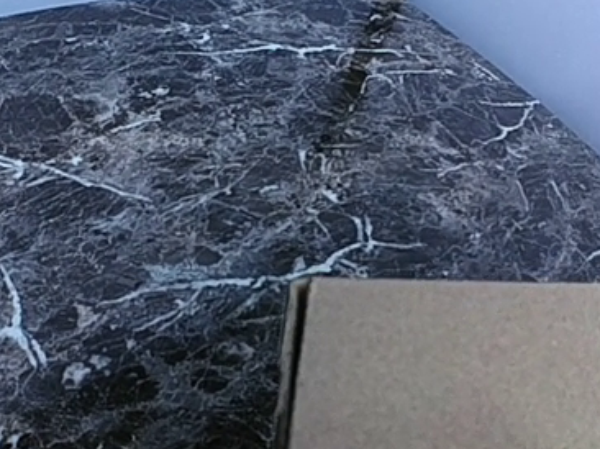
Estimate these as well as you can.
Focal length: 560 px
- camera-to-surface at (246, 330) distance: 31cm
- the surface at (220, 46) depth from viewpoint: 52cm
- depth to the surface at (476, 9): 76cm
- closer: the surface at (154, 13) or the surface at (418, 353): The surface at (418, 353)
- Euclidean the surface at (469, 41)–the surface at (418, 353): 80cm
- the surface at (248, 56) z distance from camera: 52cm
